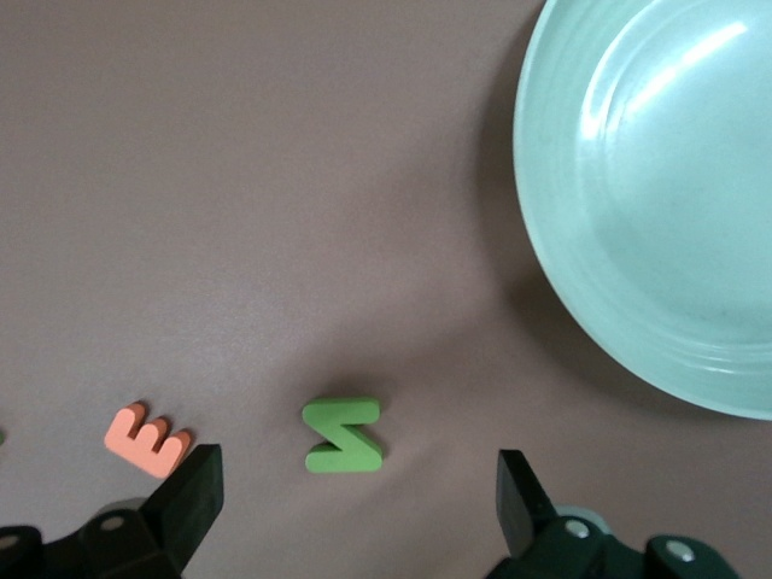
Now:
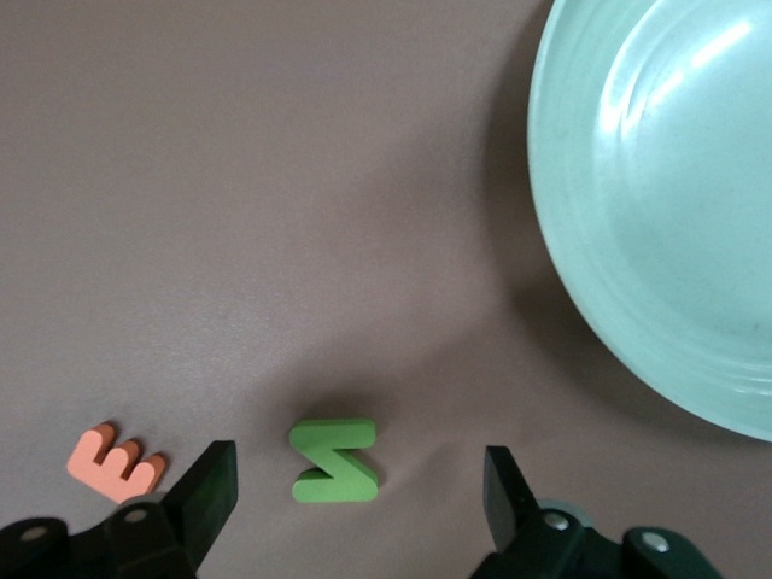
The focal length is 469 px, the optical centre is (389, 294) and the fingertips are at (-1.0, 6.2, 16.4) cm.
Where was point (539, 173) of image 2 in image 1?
[525, 175]
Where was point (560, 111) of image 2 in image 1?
[544, 119]
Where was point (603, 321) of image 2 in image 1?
[584, 309]
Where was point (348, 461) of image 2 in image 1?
[355, 435]
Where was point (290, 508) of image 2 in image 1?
[303, 478]
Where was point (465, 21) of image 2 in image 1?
[458, 36]
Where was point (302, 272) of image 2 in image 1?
[312, 265]
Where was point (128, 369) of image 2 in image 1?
[157, 354]
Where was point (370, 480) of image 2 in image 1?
[375, 453]
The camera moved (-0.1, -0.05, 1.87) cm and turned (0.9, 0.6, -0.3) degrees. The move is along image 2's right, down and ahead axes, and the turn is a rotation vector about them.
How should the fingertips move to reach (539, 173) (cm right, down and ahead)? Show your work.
Same point in image 1: (525, 175)
Lens distortion: small
Corrected for the turn = (525, 175) rotated by (-0.9, -0.6, 0.3) degrees = (520, 184)
Shift in x = 520 - 539 = -19 px
Pixels from centre = 520 - 389 = 131 px
Depth = (focal length · move right - pixels from centre · move ahead) / shift = (469 · (-0.1) - 131 · 1.87) / (-19) = (-46.9 - 244.97) / (-19) = -291.87 / (-19) = 15.4 cm
Right of the camera = (x - centre x) · depth / focal length = (539 - 389) · 15.4 / 469 = 4.9 cm
Down from the camera = (y - centre y) · depth / focal length = (173 - 294) · 15.4 / 469 = -4.0 cm
From the fingertips = (right, down, depth) - fingertips = (4.9, -4.0, 15.4) - (-1.0, 6.2, 16.4) = (5.9, -10.2, -1.0) cm
Is that point where the fingertips would close? no
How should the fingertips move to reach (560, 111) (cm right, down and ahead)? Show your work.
Same point in image 1: (544, 119)
Lens distortion: small
Corrected for the turn = (544, 119) rotated by (-0.9, -0.6, 0.3) degrees = (539, 129)
Shift in x = 539 - 560 = -21 px
Pixels from centre = 539 - 389 = 150 px
Depth = (focal length · move right - pixels from centre · move ahead) / shift = (469 · (-0.1) - 150 · 1.87) / (-21) = (-46.9 - 280.5) / (-21) = -327.4 / (-21) = 15.6 cm
Right of the camera = (x - centre x) · depth / focal length = (560 - 389) · 15.6 / 469 = 5.7 cm
Down from the camera = (y - centre y) · depth / focal length = (111 - 294) · 15.6 / 469 = -6.1 cm
From the fingertips = (right, down, depth) - fingertips = (5.7, -6.1, 15.6) - (-1.0, 6.2, 16.4) = (6.7, -12.3, -0.8) cm
Is that point where the fingertips would close? no
